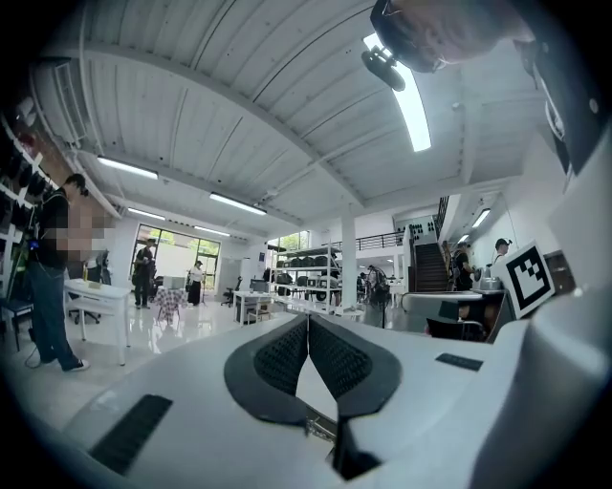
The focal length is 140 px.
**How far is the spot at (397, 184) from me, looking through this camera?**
229.9 cm from the camera.

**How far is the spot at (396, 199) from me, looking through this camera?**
245.6 cm from the camera.

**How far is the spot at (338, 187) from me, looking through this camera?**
225.8 cm from the camera.

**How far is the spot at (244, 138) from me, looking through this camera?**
157.0 cm from the camera.

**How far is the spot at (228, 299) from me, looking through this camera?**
464.0 cm from the camera.

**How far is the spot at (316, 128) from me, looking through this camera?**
144.1 cm from the camera.

